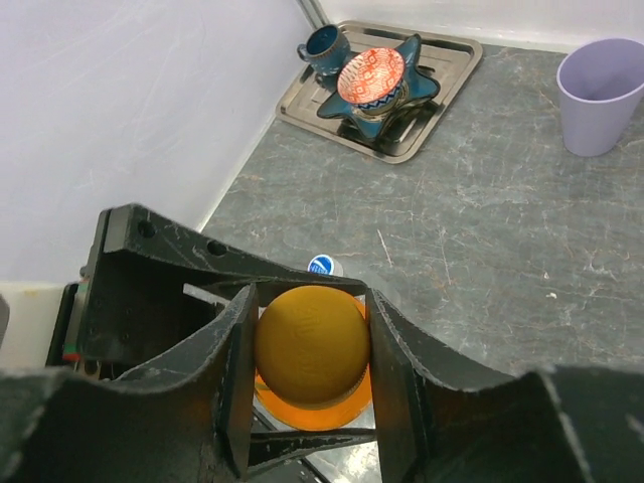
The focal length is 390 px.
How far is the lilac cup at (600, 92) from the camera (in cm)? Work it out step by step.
Actual span ≈ 13.7 cm
Edges: (600, 40), (600, 154)
Span in the image = 154 - 40 = 114 px
Depth = focal length * actual span / span in the image = 390 * 13.7 / 114 = 46.9 cm
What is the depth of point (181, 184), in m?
0.809
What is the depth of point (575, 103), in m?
0.429
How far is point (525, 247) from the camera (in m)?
0.510
